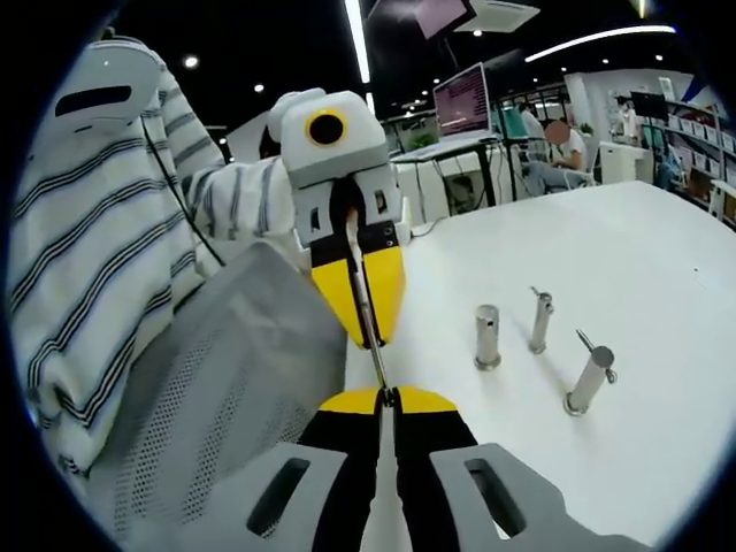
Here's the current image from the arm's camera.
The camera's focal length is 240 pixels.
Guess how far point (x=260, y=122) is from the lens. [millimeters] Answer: Looks like 3207 mm.
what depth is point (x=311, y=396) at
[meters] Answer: It's about 0.229 m away.
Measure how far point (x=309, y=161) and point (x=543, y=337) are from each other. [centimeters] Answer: Best guess: 24.7 cm.
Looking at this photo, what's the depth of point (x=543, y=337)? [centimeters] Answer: 18.7 cm, roughly.
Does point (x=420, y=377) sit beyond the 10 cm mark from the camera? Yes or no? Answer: Yes
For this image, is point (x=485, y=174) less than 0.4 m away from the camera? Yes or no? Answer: No
